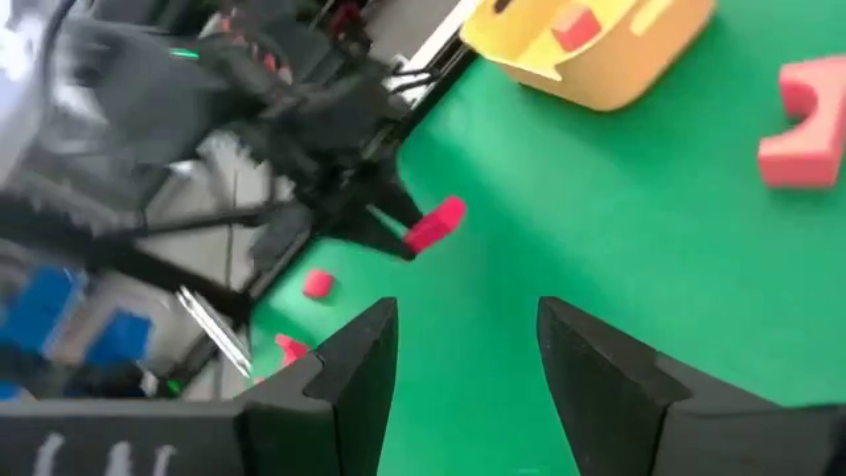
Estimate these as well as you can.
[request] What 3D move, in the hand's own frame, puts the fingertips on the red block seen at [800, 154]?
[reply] Right 7.1 inches, up 0.8 inches, forward 4.8 inches
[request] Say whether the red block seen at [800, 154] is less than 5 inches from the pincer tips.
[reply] No
